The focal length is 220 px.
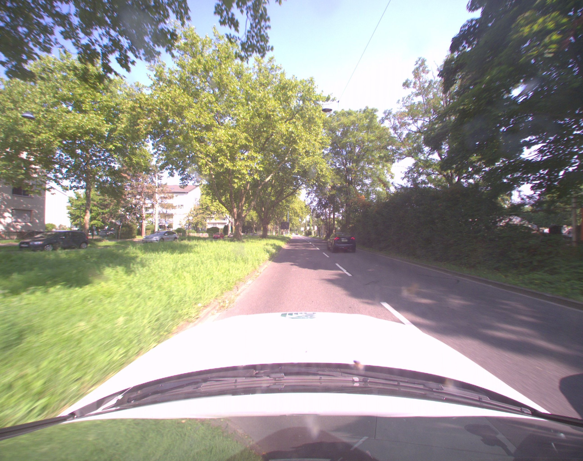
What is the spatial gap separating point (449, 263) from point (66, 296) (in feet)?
37.4

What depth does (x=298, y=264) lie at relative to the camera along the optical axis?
11.0 meters

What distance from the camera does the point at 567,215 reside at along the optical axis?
219 inches

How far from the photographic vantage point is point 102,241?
76.5 feet

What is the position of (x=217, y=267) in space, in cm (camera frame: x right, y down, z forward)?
(-256, 126, 717)

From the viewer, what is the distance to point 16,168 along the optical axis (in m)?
15.3

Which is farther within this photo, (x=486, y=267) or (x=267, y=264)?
(x=267, y=264)

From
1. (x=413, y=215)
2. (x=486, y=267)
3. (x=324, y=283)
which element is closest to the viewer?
(x=324, y=283)

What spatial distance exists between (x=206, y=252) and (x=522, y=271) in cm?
1145

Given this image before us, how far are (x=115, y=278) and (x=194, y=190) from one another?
66.9 m

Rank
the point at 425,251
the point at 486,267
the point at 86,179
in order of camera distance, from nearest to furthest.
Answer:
1. the point at 486,267
2. the point at 425,251
3. the point at 86,179

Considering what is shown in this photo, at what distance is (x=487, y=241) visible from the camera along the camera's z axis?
24.2 feet

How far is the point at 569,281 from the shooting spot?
500cm

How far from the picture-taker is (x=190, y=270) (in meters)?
5.76

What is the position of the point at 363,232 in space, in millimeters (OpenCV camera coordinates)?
(6084, 293, 19615)

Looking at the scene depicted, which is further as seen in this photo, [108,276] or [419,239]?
[419,239]

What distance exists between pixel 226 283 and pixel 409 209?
1011 centimetres

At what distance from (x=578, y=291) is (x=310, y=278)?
623 centimetres

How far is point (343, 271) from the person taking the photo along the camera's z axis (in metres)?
8.81

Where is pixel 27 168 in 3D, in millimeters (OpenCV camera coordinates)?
(-21685, -4807, 17623)

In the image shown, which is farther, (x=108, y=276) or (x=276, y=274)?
(x=276, y=274)

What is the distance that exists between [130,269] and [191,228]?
209 feet

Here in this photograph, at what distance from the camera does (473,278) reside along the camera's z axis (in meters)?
6.78
